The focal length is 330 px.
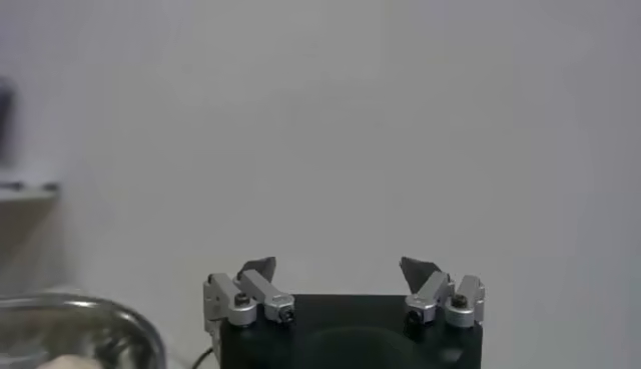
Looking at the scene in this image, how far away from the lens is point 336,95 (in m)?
0.416

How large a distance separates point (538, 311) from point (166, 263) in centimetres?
57.7

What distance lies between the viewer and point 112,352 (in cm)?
33.7

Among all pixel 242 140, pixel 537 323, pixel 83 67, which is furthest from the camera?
pixel 83 67

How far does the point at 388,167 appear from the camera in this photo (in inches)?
15.62

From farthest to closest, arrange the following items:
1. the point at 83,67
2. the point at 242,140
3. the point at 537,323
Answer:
the point at 83,67
the point at 242,140
the point at 537,323

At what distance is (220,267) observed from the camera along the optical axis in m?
0.531

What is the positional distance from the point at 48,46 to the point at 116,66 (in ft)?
0.977

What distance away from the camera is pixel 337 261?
419 millimetres

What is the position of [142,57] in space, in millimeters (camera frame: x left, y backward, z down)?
(347, -623, -245)

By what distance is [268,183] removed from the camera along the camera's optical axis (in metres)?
0.470

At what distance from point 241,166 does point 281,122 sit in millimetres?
97

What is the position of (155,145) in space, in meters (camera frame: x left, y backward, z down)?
(0.313, -0.607, -0.074)

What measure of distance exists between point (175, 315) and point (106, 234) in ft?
0.846

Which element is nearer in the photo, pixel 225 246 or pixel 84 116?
pixel 225 246

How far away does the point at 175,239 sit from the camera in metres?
0.585

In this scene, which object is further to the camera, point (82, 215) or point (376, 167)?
point (82, 215)

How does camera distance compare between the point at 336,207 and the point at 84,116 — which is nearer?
the point at 336,207

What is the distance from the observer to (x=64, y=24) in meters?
0.760

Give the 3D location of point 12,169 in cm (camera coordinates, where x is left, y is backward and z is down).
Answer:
(85.8, -89.7, -4.4)

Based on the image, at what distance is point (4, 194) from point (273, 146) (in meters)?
0.684

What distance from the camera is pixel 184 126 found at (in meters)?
0.564

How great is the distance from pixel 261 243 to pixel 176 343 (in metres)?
0.285
